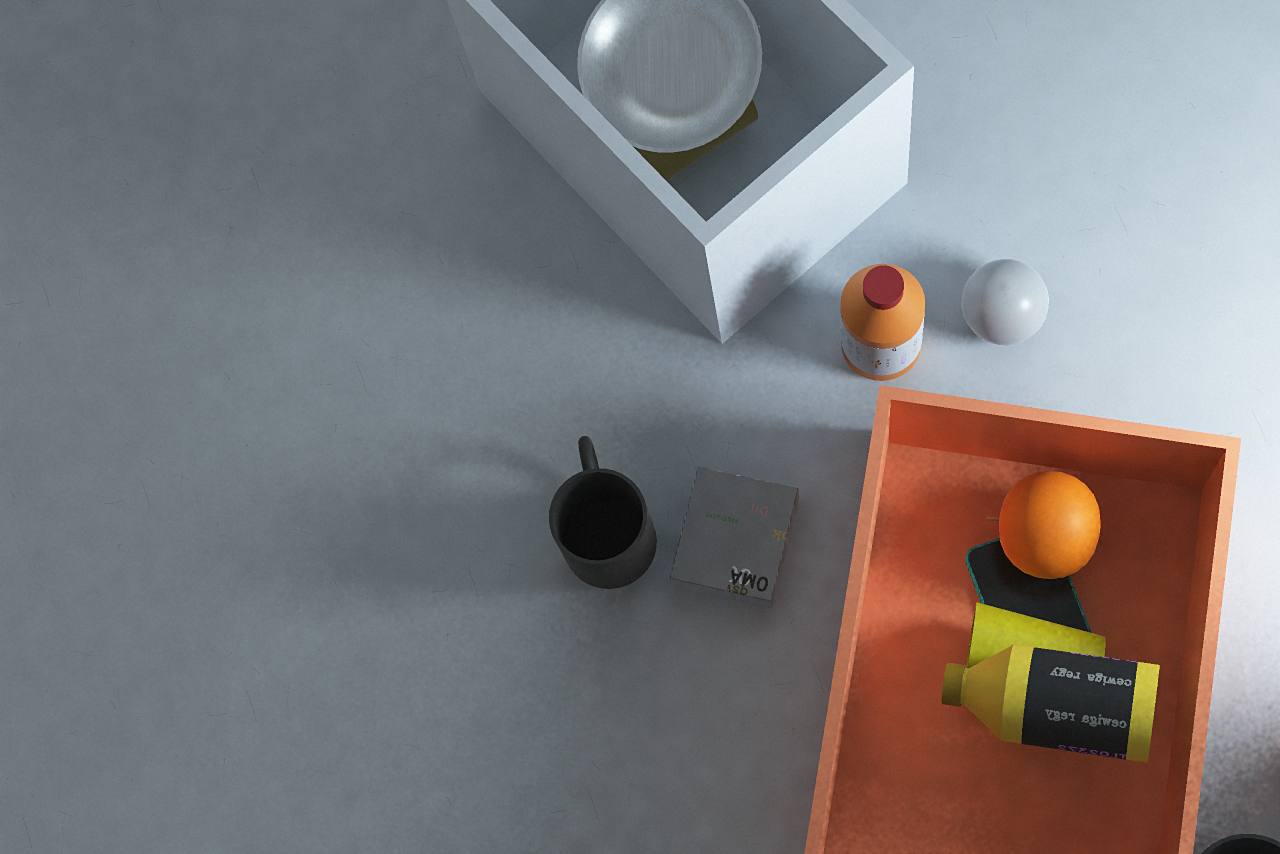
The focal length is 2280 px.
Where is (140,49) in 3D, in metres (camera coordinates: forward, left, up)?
(1.930, 0.422, 0.319)

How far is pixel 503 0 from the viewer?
1.767 meters

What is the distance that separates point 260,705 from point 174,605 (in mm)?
108

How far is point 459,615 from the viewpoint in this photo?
1769 mm

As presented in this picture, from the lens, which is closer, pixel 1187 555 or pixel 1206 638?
pixel 1206 638

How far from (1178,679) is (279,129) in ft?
2.784

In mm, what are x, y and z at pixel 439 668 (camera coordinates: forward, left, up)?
(1759, 155, -186)

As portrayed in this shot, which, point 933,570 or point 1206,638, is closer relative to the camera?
point 1206,638

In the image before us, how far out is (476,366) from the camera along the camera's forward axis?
5.987ft

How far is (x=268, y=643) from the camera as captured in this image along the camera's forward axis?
177.7 cm

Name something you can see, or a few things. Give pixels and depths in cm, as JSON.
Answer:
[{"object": "bowl", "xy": [670, 68], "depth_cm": 171.9}, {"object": "bottle", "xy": [1060, 700], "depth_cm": 158.4}]

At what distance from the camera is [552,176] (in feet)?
6.116

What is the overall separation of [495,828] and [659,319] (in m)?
0.420

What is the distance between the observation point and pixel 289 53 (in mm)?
1917

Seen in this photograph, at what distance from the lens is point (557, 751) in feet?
5.686

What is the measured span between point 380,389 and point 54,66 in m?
0.413

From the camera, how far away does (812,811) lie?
62.39 inches
